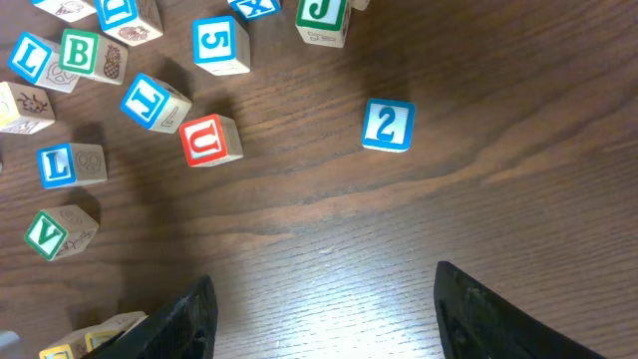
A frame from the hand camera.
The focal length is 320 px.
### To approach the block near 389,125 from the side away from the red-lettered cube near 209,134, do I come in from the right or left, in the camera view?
right

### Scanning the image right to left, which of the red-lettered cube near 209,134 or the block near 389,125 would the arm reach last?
the red-lettered cube

